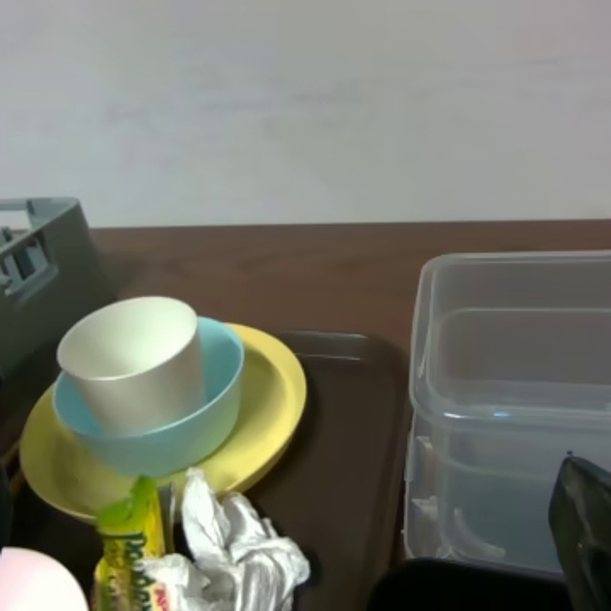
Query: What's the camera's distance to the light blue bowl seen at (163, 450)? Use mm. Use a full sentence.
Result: The distance between the lens and the light blue bowl seen at (163, 450) is 304 millimeters.
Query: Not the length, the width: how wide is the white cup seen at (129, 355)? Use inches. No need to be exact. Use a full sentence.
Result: Measured across, the white cup seen at (129, 355) comes to 3 inches.
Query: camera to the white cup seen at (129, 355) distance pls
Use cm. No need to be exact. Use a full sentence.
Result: From the viewpoint of this photo, the white cup seen at (129, 355) is 32 centimeters away.
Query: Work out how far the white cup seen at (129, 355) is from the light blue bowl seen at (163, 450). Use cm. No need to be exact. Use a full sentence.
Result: From the white cup seen at (129, 355) to the light blue bowl seen at (163, 450) it is 6 centimeters.
